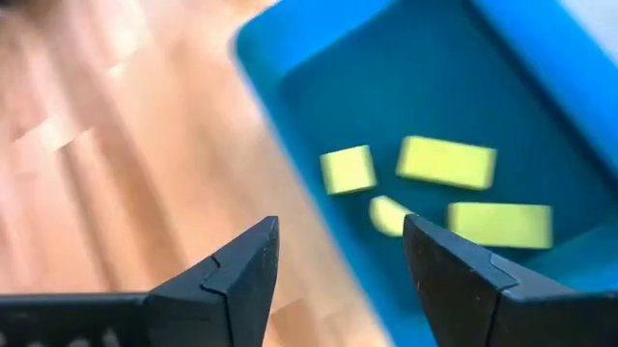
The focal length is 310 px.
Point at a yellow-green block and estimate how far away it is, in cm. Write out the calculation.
Location: (494, 225)
Edges: (499, 246), (501, 203)
Apparent size = sqrt((501 - 499)^2 + (246 - 203)^2) = 43 px
Real size: about 2.9 cm
Distance = focal length * real size / apparent size = 310 * 2.9 / 43 = 20.9 cm
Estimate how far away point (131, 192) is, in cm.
30.1
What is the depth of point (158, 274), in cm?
28.3
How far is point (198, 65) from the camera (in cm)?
30.6
